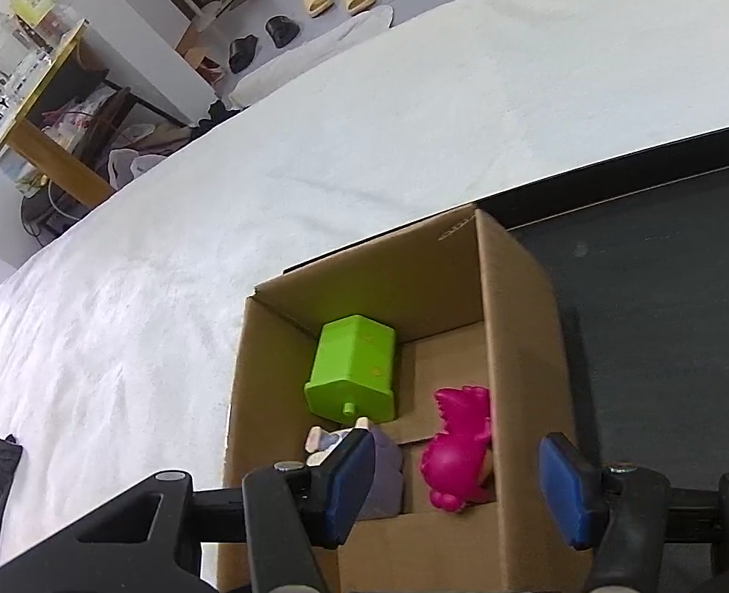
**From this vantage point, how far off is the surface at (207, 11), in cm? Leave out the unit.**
274.0

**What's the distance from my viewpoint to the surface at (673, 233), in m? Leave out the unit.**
0.272

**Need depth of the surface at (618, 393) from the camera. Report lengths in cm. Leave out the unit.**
25.3

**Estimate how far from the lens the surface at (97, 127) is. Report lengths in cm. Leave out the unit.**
140.6

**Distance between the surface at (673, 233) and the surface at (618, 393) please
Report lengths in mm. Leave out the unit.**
100

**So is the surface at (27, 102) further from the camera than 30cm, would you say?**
Yep.

